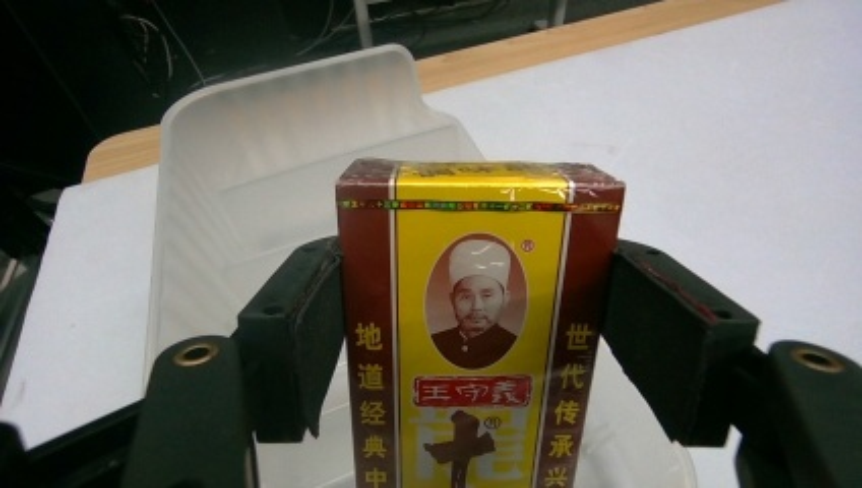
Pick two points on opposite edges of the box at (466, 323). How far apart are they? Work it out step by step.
True size ≈ 5.3 cm
Edges: (346, 323), (598, 323)
Size in the image = 598 - 346 = 252 px
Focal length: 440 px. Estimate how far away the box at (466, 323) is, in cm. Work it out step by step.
Depth = focal length × true size / size in the image = 440 × 5.3 / 252 = 9.3 cm
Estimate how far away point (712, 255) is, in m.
0.246
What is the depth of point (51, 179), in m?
1.078
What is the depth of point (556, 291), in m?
0.091
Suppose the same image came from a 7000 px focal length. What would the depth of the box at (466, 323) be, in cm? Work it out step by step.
Depth = focal length × true size / size in the image = 7000 × 5.3 / 252 = 147.2 cm
